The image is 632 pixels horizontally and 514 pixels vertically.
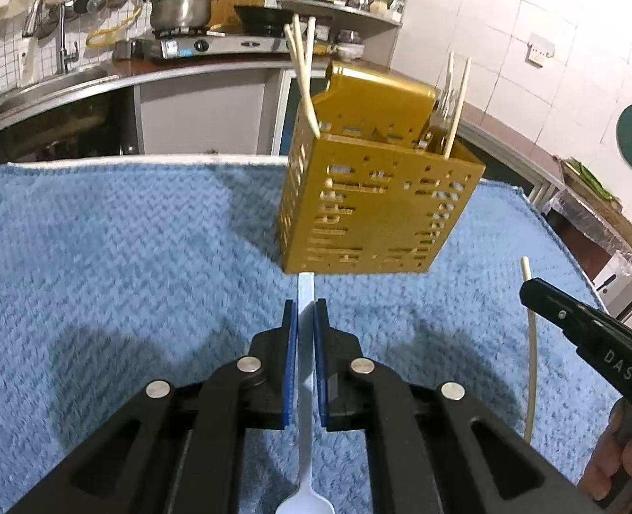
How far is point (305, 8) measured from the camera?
127.9 cm

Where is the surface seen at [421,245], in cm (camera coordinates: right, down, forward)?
(9.9, -1.0, 26.2)

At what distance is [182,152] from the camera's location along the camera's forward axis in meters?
0.98

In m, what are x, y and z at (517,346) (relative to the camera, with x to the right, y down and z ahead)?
(0.215, 0.099, 0.248)

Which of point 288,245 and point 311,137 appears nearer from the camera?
point 311,137

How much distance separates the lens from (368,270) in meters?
0.27

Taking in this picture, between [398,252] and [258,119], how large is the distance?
1126 mm

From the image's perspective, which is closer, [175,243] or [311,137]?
[311,137]

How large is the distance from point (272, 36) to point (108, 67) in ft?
2.21

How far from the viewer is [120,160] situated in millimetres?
313

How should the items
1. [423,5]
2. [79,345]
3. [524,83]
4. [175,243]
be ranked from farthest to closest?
[423,5]
[524,83]
[175,243]
[79,345]

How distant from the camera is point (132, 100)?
67.2 centimetres

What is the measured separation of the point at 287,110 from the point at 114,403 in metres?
1.27

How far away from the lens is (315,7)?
1284 millimetres

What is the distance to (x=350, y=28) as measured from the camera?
57.79 inches

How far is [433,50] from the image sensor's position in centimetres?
126.5

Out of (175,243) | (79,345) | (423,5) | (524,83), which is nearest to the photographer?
(79,345)

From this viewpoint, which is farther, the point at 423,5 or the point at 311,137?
the point at 423,5

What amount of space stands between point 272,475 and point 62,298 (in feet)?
0.70

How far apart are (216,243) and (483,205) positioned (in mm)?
435

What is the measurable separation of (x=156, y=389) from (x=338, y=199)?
174 millimetres

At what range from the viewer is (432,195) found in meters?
0.22

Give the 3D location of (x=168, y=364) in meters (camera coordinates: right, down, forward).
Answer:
(-0.101, 0.076, 0.175)
